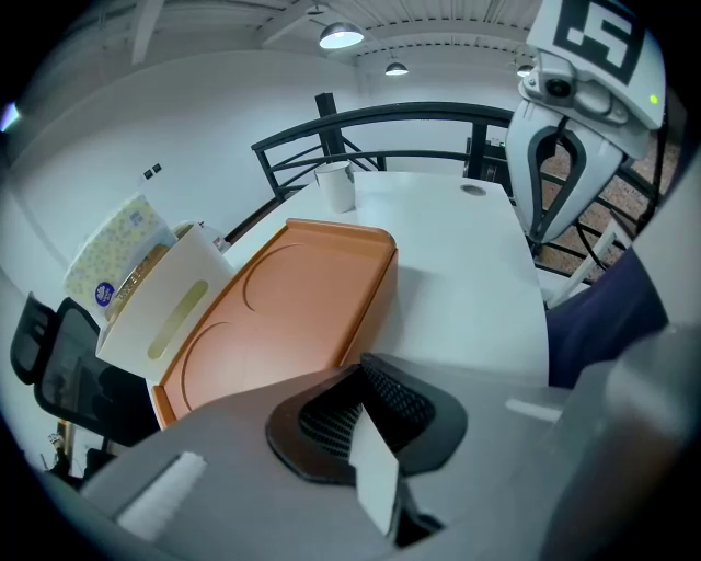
In camera coordinates, the surface at (300, 162) has a depth of 80.8 cm.
The surface at (482, 152) lies at roughly 38.1 cm from the camera.
The surface at (335, 294) sits 11.4 cm from the camera.
Straight-line distance, the surface at (446, 247) to the surface at (402, 341): 14.7 cm.
The surface at (284, 356) and the surface at (300, 162) sit about 104.5 cm from each other.
The distance from the camera to the surface at (284, 356) comes out to 9.0 cm.
